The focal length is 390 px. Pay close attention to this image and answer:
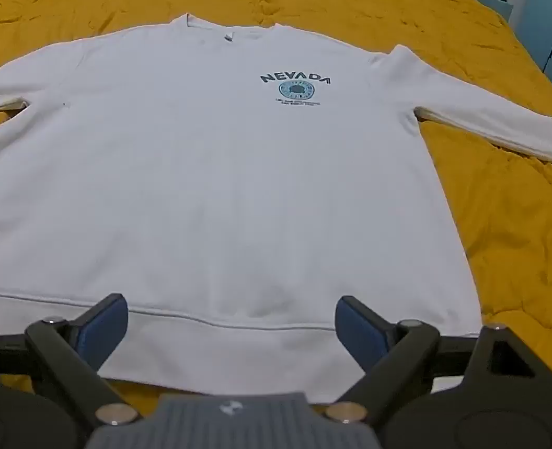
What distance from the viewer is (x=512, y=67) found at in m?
0.697

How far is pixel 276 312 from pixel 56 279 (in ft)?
0.537

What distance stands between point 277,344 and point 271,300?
33 millimetres

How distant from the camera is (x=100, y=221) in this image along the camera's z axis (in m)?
0.292

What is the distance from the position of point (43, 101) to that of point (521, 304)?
1.895 ft

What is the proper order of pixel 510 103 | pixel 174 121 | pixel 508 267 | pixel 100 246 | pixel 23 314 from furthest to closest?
pixel 510 103 > pixel 174 121 > pixel 508 267 > pixel 100 246 > pixel 23 314

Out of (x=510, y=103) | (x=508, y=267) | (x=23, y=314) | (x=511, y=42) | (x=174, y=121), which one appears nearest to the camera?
(x=23, y=314)

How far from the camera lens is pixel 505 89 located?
1.970 feet

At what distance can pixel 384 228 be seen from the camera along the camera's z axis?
0.334m

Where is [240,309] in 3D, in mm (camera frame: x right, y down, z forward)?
(-24, 58, 265)

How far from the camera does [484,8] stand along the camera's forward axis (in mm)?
1008

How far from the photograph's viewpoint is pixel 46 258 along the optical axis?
0.266 m

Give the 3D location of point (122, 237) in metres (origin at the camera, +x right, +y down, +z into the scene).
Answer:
(-0.117, 0.010, 0.284)

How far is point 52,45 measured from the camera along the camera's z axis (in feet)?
1.765

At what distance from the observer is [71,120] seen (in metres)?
0.402

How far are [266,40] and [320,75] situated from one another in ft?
0.452

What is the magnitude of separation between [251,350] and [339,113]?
32.4 centimetres

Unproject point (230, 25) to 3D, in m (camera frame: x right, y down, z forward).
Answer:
(-0.076, -0.362, 0.650)

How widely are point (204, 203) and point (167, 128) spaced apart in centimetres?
12.9

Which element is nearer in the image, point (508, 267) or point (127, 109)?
point (508, 267)

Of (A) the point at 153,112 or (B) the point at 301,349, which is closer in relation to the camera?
(B) the point at 301,349

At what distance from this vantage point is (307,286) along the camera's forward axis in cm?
28.2

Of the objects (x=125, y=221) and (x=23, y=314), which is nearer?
(x=23, y=314)
